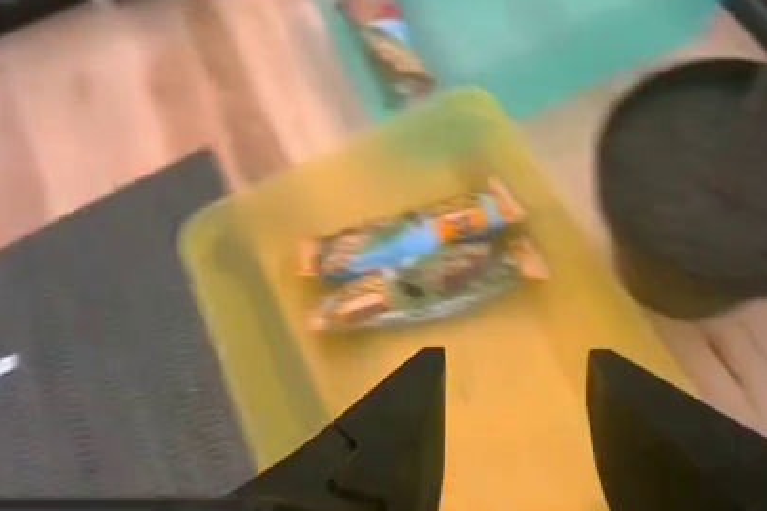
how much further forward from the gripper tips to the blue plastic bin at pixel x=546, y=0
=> roughly 40.0 cm
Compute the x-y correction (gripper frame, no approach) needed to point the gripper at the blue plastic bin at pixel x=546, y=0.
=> right by 5.4 cm and up by 8.0 cm
